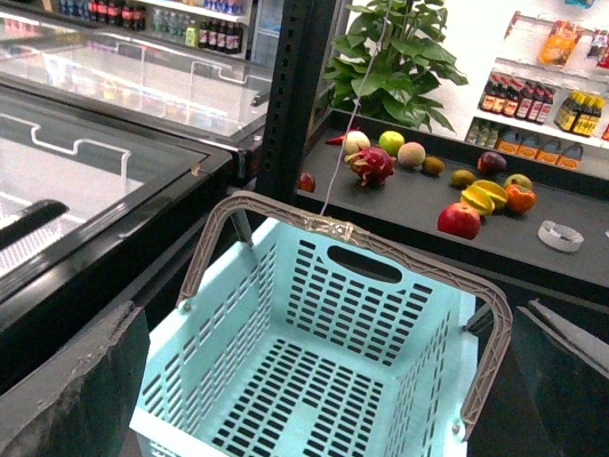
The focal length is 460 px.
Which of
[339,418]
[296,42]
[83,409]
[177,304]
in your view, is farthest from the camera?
[296,42]

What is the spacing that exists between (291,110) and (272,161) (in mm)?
109

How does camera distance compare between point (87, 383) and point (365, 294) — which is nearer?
point (87, 383)

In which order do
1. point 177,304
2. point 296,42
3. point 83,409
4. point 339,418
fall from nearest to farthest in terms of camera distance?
point 83,409, point 177,304, point 339,418, point 296,42

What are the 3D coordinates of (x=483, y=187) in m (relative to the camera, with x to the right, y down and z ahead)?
(0.506, -0.115, 1.310)

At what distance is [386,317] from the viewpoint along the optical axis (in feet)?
2.15

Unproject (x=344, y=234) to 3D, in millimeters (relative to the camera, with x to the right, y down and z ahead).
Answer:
(35, 5, 403)

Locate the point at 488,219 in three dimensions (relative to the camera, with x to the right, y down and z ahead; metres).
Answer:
(0.501, -0.023, 1.266)

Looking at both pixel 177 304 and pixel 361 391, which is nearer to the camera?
pixel 177 304

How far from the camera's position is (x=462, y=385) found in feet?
1.40

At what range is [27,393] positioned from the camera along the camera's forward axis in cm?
6.7

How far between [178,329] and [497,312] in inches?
11.07

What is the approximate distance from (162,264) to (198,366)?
0.25 m

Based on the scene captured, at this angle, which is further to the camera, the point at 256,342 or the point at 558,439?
the point at 256,342

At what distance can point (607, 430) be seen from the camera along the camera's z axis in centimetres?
7.8

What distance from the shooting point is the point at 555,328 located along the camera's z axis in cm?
9.0

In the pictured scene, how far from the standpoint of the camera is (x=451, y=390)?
1.442 feet

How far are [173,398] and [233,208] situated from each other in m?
0.20

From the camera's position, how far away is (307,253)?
65.6cm

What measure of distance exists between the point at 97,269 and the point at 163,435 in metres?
0.28

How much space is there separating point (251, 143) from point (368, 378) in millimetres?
535

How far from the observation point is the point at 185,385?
467 mm

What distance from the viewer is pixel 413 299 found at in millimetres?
632
